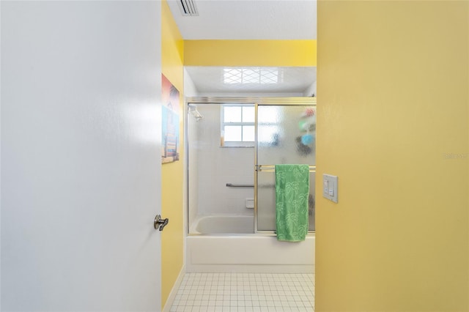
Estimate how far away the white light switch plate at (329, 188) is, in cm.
102.0
